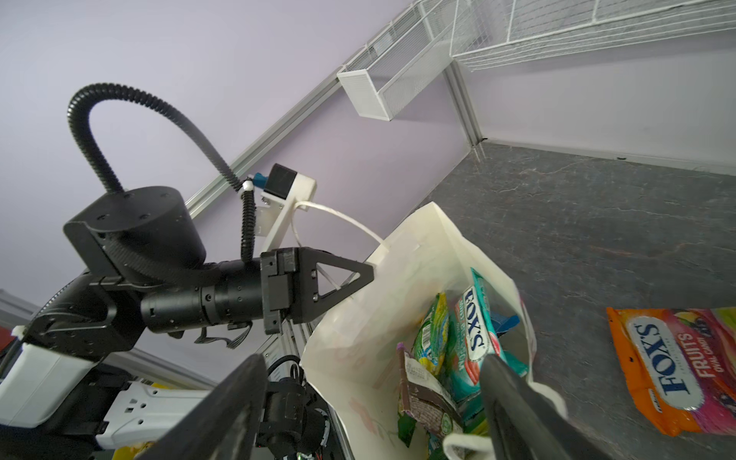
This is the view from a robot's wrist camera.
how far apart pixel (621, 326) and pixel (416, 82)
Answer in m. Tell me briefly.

Estimated: 0.490 metres.

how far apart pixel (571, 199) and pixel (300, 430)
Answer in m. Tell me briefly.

Estimated: 0.617 metres.

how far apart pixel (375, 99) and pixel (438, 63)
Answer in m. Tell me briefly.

Estimated: 0.150 metres.

